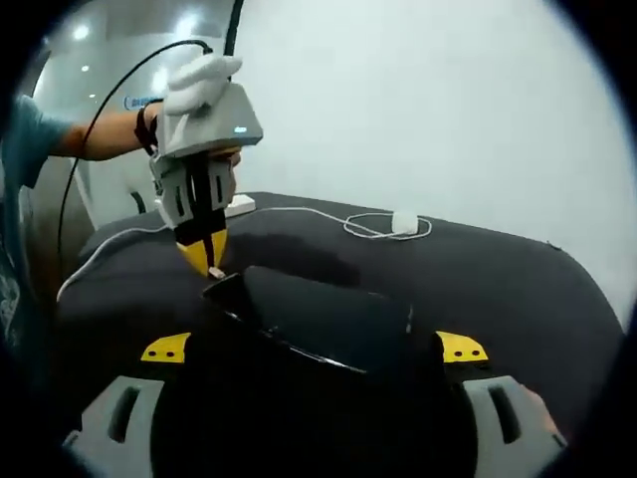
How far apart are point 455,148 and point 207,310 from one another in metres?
0.524

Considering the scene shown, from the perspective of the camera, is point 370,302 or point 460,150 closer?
point 370,302

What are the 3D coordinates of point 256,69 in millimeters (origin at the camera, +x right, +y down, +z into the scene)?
(-273, -763, 683)

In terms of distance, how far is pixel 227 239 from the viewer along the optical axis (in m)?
0.315

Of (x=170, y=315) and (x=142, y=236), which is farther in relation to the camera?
(x=142, y=236)

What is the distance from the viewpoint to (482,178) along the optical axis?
0.343 m

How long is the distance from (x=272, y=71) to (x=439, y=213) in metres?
0.802

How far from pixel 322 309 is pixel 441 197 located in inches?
16.70

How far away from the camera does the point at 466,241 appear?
0.970 feet

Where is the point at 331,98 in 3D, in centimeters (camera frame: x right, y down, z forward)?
(4.4, -42.3, 52.6)

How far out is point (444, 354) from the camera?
2.49 inches

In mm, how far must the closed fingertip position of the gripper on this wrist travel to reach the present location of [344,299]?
34

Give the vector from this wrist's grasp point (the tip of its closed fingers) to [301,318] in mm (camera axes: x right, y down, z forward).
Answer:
(-23, -1, 11)

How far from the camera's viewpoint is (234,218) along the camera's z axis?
44.5 centimetres

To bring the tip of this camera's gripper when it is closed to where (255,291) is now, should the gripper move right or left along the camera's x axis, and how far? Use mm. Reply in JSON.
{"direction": "left", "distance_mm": 64}

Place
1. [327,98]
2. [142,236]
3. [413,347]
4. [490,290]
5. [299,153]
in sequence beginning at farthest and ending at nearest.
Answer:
[299,153] → [327,98] → [142,236] → [490,290] → [413,347]

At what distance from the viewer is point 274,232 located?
0.346m

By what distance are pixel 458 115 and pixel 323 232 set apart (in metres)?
0.406

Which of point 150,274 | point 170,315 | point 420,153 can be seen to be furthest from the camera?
point 420,153

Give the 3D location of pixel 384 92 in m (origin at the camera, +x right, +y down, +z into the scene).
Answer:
(0.173, -0.378, 0.423)

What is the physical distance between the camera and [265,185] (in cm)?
84.0

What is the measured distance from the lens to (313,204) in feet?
1.935

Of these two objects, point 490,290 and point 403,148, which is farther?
point 403,148

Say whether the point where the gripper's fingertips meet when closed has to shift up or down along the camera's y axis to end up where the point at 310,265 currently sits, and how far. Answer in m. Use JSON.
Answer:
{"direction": "up", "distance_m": 0.027}

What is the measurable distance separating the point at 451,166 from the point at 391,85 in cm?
25.5

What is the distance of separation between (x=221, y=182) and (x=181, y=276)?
11.5cm

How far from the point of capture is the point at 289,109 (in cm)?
64.0
